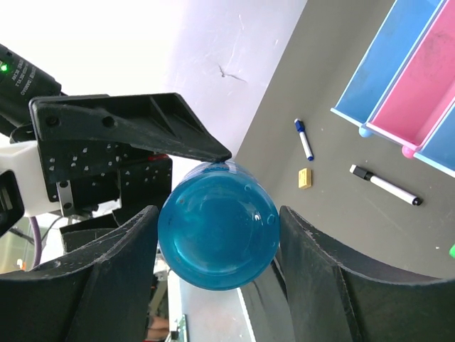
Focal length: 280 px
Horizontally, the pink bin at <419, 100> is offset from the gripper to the right.
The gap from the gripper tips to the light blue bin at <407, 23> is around 36.6 cm.
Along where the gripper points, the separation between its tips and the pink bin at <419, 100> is 18.7 cm.
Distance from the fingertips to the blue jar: 0.9 cm.
